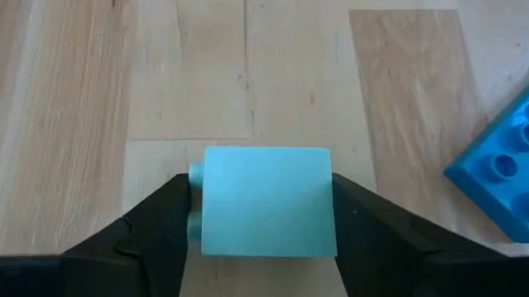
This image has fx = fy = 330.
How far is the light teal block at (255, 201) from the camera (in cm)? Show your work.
True span ~ 3.7 cm
Edge pixels: (202, 201), (331, 201)
Span in pixels = 331 - 202 = 129 px
Distance = focal length * true span / span in pixels = 330 * 3.7 / 129 = 9.5 cm
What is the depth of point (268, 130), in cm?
12.0
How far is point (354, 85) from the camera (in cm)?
12.7
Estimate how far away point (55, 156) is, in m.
0.12
